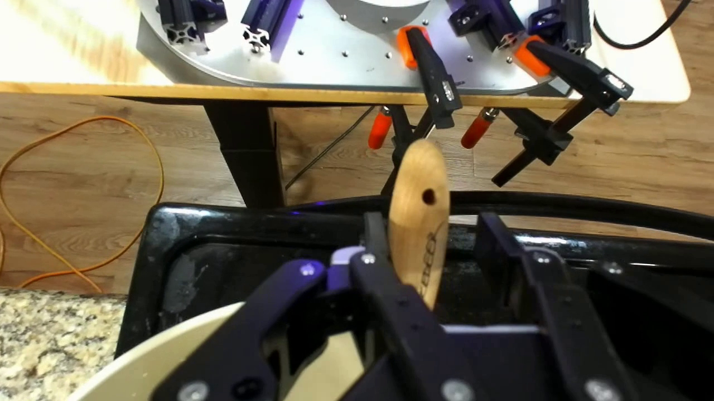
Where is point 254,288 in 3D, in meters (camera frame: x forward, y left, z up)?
(0.284, 0.073, -0.061)

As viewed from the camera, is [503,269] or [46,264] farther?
[46,264]

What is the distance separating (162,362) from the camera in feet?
0.49

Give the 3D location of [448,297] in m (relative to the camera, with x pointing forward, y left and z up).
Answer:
(0.300, -0.065, -0.071)

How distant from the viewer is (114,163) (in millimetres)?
1207

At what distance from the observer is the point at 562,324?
3.50 inches

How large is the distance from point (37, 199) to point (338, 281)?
135.7cm

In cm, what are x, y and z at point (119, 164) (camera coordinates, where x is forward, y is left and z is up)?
(120.8, 70.8, 10.9)

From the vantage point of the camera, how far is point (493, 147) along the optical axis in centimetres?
139.8

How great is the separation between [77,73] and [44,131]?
111.3 cm

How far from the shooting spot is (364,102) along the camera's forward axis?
1.280ft

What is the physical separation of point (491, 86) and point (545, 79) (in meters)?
0.06

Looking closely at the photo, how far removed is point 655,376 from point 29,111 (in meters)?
1.57

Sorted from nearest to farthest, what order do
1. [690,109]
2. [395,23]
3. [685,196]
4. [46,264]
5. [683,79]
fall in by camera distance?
1. [395,23]
2. [683,79]
3. [46,264]
4. [685,196]
5. [690,109]

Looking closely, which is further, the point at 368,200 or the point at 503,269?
the point at 368,200

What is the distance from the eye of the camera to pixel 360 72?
368mm

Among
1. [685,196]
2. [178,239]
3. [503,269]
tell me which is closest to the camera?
[503,269]

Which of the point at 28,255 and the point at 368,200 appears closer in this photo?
the point at 368,200

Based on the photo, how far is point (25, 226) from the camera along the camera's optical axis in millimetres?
1118

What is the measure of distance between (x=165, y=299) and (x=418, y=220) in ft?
0.67

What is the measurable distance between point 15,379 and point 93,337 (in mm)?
54

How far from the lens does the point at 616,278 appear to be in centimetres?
11.5

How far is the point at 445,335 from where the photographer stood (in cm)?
8.3
